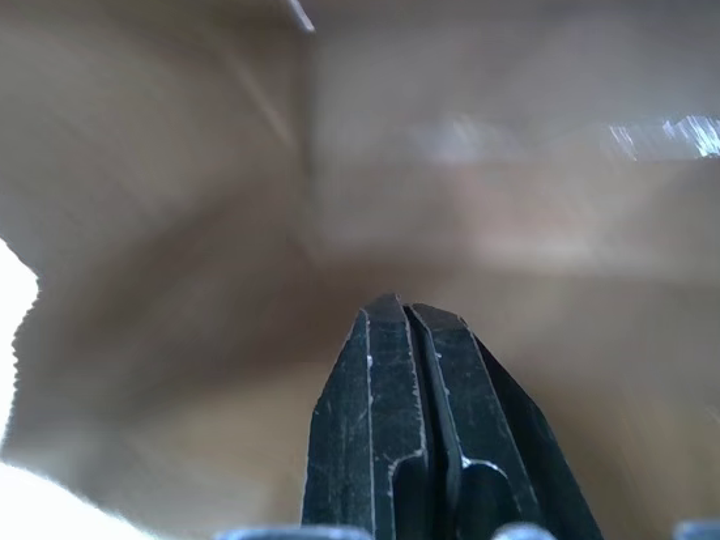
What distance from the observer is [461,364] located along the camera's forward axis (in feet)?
0.236

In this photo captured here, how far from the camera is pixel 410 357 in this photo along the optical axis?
0.230 feet

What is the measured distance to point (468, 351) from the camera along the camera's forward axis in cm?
7.4

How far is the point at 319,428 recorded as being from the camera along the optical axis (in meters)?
0.060

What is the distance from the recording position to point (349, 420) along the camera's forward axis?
5.9 centimetres

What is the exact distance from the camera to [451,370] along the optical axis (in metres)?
0.071

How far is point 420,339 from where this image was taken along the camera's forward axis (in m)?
0.077
